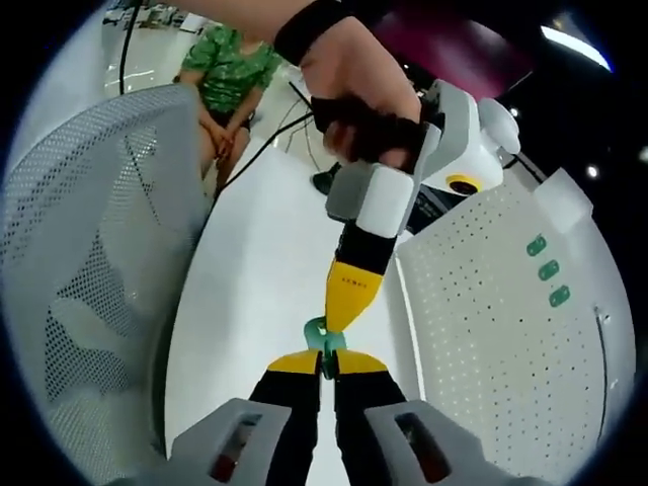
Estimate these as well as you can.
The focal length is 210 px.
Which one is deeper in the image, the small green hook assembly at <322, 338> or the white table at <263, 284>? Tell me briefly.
The white table, I'd say.
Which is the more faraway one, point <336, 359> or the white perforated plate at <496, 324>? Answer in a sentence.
The white perforated plate at <496, 324> sits farther back.
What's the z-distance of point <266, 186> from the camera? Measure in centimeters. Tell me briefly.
36.7 cm.
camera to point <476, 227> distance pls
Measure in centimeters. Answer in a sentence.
The depth is 36.9 cm.
